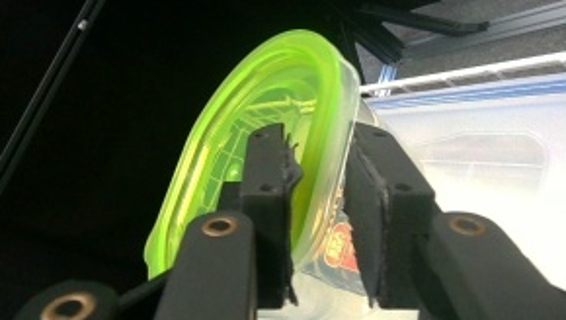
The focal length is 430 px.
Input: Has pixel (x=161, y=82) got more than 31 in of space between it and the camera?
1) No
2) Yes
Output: 2) Yes
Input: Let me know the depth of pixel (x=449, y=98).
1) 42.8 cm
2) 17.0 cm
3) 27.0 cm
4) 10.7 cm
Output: 2) 17.0 cm
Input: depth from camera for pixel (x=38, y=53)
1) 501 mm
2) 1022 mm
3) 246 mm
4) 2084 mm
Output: 2) 1022 mm
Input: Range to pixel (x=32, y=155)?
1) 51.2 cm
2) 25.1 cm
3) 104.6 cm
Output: 3) 104.6 cm
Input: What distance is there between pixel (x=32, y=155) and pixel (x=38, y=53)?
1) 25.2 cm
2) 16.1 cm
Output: 1) 25.2 cm
